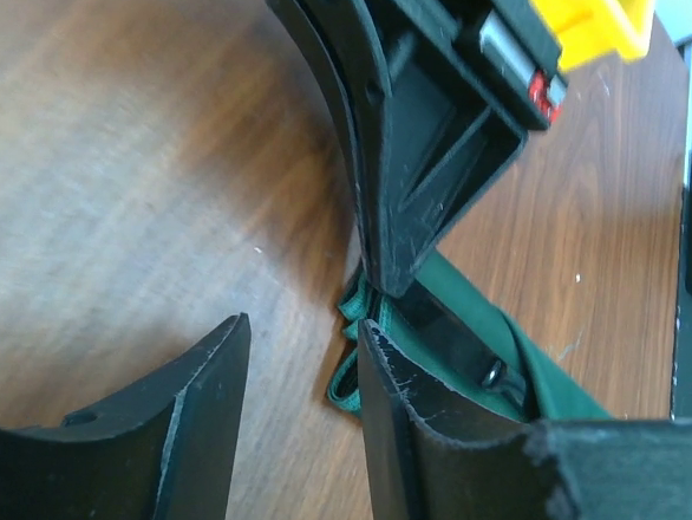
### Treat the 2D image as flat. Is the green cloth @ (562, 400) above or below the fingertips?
The green cloth @ (562, 400) appears below the fingertips in the 2D image.

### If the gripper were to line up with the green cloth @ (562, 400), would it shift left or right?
For alignment with the green cloth @ (562, 400), the direction of travel is right.

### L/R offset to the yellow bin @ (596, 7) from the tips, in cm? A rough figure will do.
The TCP must translate sideways to align with the yellow bin @ (596, 7), by 19 centimeters right.

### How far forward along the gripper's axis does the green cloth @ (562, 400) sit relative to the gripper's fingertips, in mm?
To be level with the green cloth @ (562, 400), the gripper must still advance 29 millimeters.

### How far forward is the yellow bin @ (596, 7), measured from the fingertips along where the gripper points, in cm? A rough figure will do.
In the gripper's forward direction, the gap from the tips to the yellow bin @ (596, 7) measures 24 centimeters.

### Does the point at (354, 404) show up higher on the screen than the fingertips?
No.

